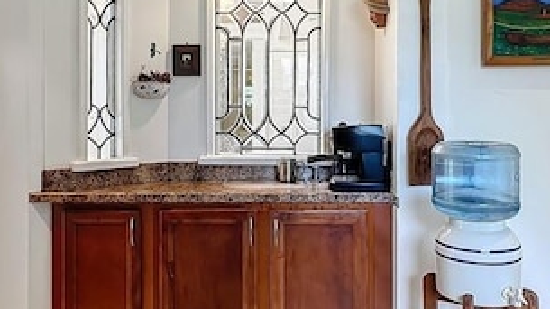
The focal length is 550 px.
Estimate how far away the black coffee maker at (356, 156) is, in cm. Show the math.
Edge pixels: (360, 123), (360, 191)
Physical size ≈ 30.5 cm
Apparent size = 191 - 123 = 68 px
Distance = focal length * physical size / apparent size = 550 * 30.5 / 68 = 246.7 cm
